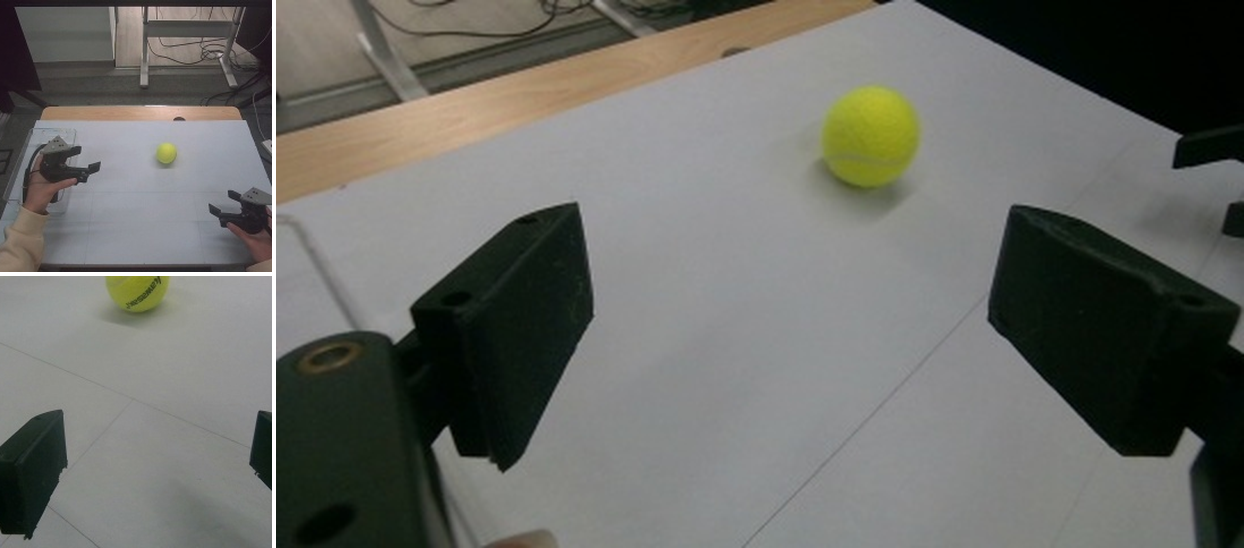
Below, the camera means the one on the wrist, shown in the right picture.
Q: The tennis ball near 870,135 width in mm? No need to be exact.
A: 63
